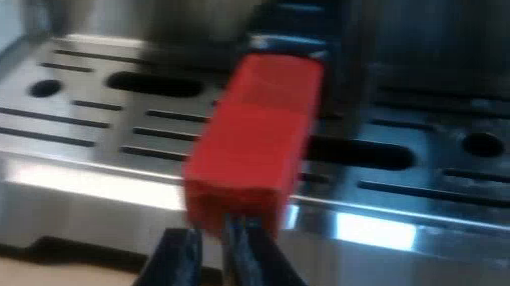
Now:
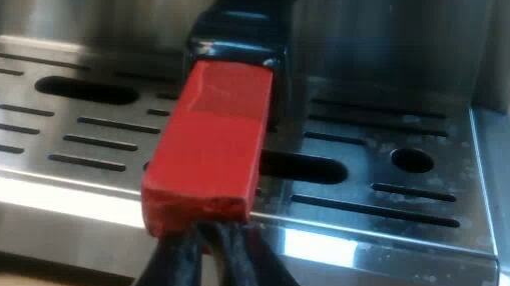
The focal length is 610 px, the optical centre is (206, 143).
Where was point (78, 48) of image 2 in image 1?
[143, 44]
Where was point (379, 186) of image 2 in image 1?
[448, 171]
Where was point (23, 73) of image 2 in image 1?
[94, 70]
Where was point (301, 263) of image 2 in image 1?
[366, 248]
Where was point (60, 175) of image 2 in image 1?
[129, 165]
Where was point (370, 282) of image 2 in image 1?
[438, 267]
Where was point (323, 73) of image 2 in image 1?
[387, 60]
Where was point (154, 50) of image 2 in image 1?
[216, 43]
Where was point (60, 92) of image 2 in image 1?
[127, 87]
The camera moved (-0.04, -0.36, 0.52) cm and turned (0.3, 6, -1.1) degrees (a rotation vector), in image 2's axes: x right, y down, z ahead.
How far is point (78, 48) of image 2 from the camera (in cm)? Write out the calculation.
In image 1: (143, 44)
Lens distortion: small
With the camera's turn undone = (143, 44) rotated by (-0.3, -6, 1.1) degrees = (80, 44)
Parallax in y = 44 - 48 = -4 px, too small to triangulate
Depth by eye ~ 35.3 cm
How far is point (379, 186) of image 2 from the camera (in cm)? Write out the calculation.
In image 1: (448, 171)
Lens distortion: small
With the camera's turn undone = (448, 171) rotated by (-0.3, -6, 1.1) degrees = (376, 177)
Parallax in y = 177 - 186 = -9 px, too small to triangulate
Depth by eye ~ 25.9 cm
